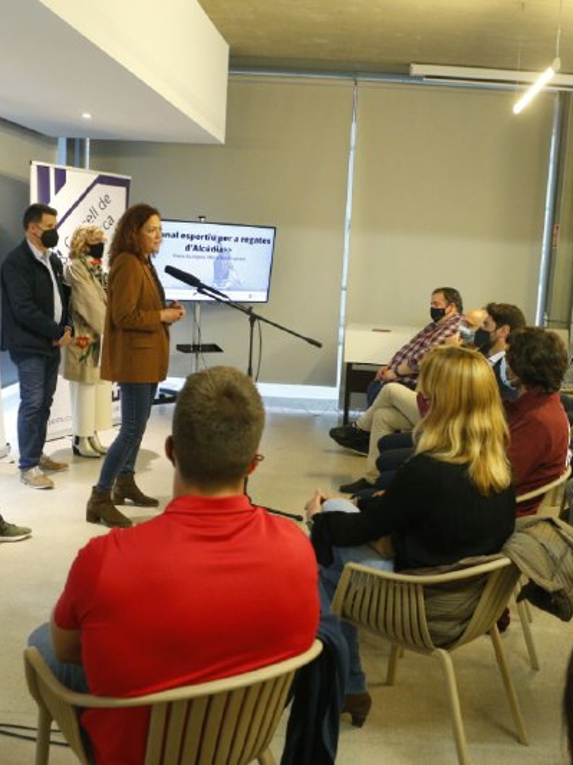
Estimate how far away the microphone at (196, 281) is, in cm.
454.1
